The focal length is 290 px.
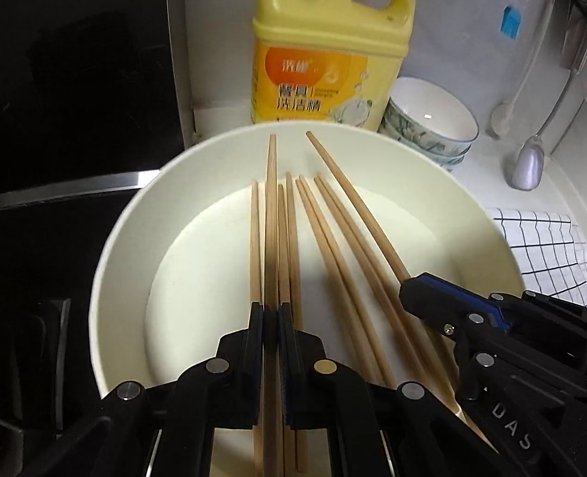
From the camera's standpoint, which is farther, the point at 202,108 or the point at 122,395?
the point at 202,108

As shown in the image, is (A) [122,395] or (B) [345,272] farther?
(B) [345,272]

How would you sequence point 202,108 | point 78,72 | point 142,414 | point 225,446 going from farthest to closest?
point 202,108, point 78,72, point 225,446, point 142,414

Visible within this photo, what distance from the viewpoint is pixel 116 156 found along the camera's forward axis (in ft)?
0.785

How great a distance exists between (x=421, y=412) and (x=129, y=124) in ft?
0.932

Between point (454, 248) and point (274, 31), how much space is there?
0.771 feet

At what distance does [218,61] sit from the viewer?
0.849 feet

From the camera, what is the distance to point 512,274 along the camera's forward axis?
0.174 meters

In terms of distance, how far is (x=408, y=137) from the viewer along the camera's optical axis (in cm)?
26.0

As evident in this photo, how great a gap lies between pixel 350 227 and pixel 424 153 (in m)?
0.120

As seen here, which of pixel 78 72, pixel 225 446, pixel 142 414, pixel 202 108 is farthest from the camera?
pixel 202 108

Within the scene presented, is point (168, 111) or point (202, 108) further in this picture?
point (202, 108)

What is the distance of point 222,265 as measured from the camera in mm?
202

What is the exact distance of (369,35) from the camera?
180mm

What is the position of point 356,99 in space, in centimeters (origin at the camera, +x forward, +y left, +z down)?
(23.2, -5.9, -12.5)

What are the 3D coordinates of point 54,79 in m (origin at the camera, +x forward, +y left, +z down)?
(0.149, 0.200, -0.139)

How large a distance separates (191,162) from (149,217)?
0.165 feet

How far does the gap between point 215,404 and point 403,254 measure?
204mm

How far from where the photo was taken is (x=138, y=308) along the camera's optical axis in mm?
163

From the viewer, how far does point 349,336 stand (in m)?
0.185

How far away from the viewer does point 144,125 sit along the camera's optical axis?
22.0 cm

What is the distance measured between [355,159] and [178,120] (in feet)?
0.541

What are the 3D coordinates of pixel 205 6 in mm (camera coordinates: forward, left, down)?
(202, 81, -231)
